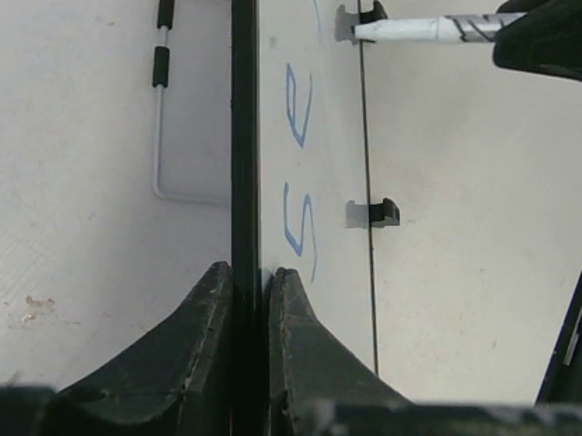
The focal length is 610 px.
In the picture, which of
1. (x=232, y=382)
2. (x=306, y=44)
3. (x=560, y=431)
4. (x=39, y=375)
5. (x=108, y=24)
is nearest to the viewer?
(x=560, y=431)

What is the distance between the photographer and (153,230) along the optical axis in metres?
0.377

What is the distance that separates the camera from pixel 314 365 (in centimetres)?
8.6

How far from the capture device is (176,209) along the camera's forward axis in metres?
0.386

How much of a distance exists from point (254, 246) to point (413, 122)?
38.0cm

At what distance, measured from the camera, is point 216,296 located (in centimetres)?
11.7

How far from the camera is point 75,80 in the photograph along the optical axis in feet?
1.223

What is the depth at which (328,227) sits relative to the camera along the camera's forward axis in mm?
220

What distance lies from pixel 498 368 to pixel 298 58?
0.372 meters

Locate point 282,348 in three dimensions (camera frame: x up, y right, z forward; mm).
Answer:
(-20, -1, 93)

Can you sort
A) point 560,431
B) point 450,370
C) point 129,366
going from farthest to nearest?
1. point 450,370
2. point 129,366
3. point 560,431

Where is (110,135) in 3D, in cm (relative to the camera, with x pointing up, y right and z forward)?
(5.2, -11.4, 37.7)

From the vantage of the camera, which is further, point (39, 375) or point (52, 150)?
point (52, 150)

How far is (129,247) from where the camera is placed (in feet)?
1.210

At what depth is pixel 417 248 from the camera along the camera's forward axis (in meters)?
0.463

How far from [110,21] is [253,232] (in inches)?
12.30

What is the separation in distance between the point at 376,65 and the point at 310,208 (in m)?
0.319

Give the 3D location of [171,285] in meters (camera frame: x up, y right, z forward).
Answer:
(-0.042, -0.074, 0.375)

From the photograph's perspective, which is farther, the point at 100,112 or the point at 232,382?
the point at 100,112

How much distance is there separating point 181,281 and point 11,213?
10.7 cm

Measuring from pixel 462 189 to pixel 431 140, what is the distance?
0.155 feet

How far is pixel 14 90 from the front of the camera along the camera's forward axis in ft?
1.168
